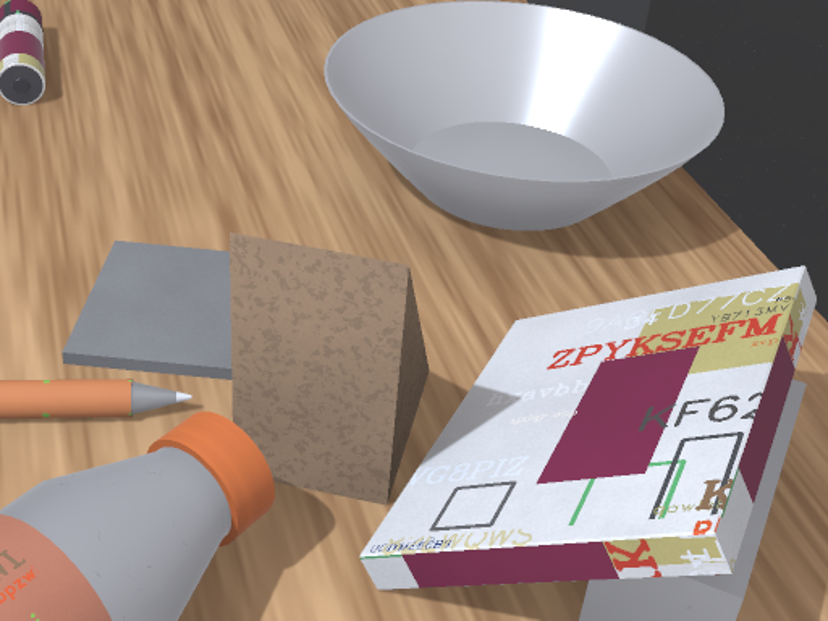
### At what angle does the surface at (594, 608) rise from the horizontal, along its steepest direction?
90°

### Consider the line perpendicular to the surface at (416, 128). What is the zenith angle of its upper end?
47°

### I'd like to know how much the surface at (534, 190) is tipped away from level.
53°

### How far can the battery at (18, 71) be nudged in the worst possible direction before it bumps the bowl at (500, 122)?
0.119 m

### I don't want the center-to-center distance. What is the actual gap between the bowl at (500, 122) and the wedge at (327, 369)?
0.066 m

